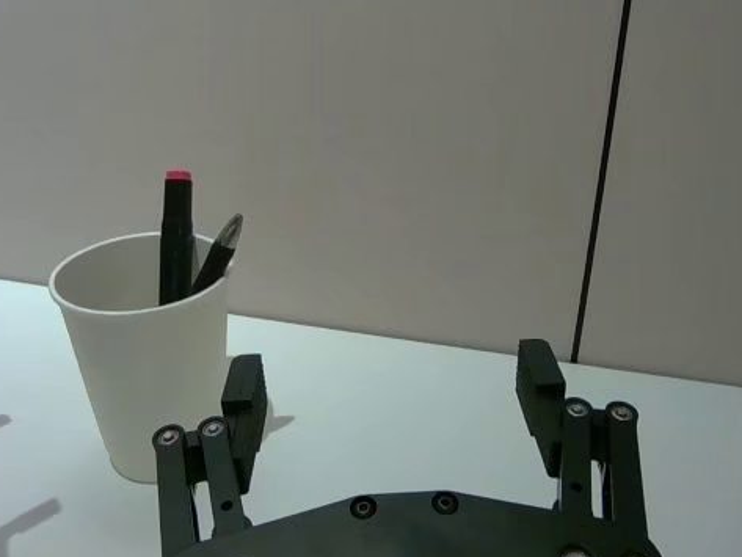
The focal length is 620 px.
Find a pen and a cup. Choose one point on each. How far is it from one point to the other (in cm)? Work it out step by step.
Pen: pixel (220, 251), depth ≈ 31.0 cm
Cup: pixel (151, 360), depth ≈ 29.1 cm
Gap across the image ≈ 5.7 cm
Depth gap = 31.0 - 29.1 = 1.9 cm
Distance = sqrt(gap across the image^2 + depth gap^2) = sqrt(5.7^2 + 1.9^2) = 6.0 cm
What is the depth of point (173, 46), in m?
0.424
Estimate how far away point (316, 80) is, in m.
0.412
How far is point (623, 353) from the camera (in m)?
0.438
